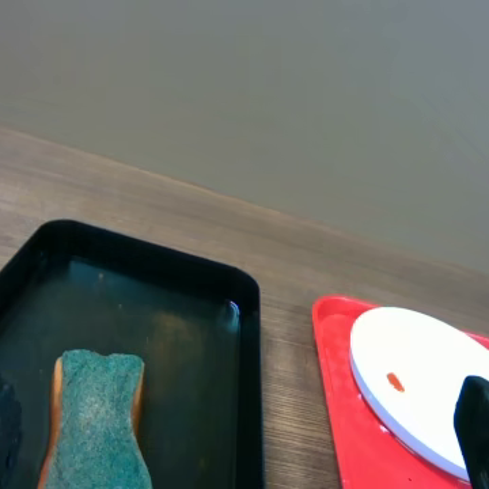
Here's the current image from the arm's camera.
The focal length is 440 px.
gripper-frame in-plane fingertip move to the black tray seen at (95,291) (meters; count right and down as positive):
[-0.117, +0.120]
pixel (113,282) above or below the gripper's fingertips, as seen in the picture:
above
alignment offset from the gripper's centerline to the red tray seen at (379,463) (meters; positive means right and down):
[+0.099, +0.200]
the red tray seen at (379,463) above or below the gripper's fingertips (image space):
below
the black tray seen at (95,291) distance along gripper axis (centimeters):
23.7
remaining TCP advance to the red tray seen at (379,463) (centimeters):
13.8
